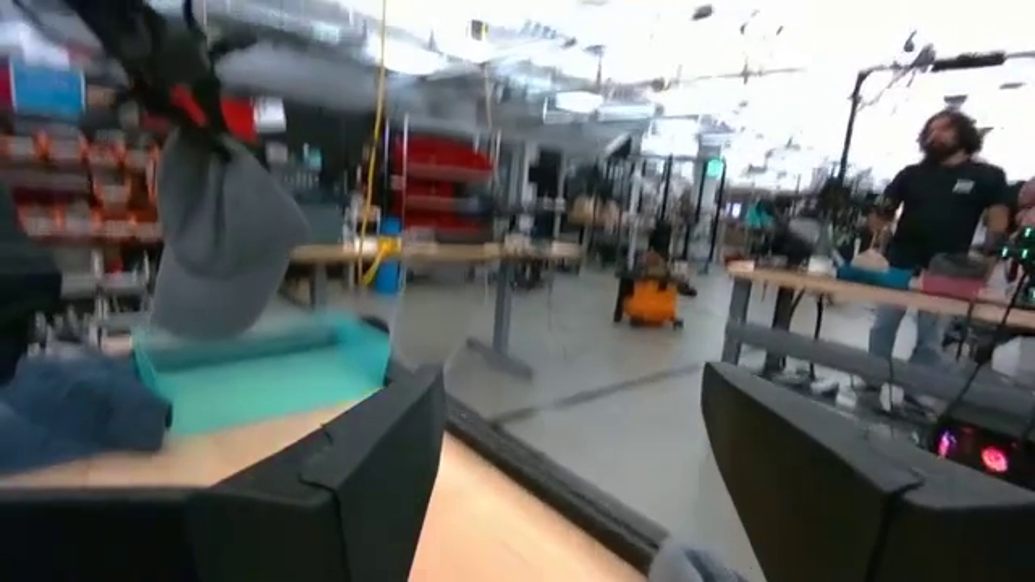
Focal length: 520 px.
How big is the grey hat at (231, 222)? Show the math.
Actual size ~ 22.5 cm
Edge pixels: (227, 336), (234, 141)
Size in pixels = sqrt((234 - 227)**2 + (336 - 141)**2) = 195 px
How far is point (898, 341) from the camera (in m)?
2.428
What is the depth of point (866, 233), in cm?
246.1
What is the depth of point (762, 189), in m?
5.162
